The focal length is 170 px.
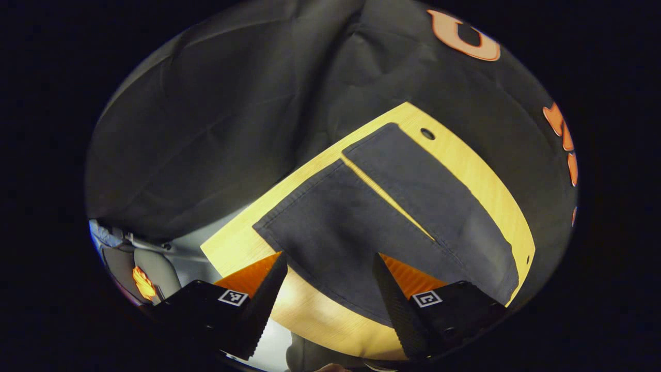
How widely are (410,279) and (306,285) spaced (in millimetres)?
180

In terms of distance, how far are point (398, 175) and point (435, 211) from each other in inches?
4.54

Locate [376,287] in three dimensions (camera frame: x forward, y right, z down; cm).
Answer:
(21.4, 7.4, 17.9)

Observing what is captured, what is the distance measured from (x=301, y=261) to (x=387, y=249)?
5.45 inches

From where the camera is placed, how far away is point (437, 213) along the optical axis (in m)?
0.283

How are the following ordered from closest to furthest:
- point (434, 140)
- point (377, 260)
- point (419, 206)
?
point (377, 260)
point (419, 206)
point (434, 140)

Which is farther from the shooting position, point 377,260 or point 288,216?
point 288,216

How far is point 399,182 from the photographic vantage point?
30.7 centimetres

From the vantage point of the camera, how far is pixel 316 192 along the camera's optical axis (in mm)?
278

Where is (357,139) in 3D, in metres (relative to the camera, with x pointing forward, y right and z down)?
(0.346, 0.061, -0.125)

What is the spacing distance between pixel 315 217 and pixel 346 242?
0.066 meters

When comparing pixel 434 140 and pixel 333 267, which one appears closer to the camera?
pixel 333 267

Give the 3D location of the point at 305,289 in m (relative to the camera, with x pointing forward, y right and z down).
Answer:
(0.206, -0.036, 0.173)

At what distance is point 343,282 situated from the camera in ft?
0.705

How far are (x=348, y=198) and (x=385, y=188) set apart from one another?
77 mm

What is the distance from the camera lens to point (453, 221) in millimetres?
278

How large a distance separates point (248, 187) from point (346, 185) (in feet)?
2.547

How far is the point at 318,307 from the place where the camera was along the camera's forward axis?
0.632 ft

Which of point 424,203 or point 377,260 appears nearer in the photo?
point 377,260

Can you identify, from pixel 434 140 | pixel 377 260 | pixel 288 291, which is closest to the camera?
pixel 377 260

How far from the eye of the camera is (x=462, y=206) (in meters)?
0.297

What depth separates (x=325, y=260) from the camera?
230 mm

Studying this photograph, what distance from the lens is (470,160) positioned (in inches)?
15.17
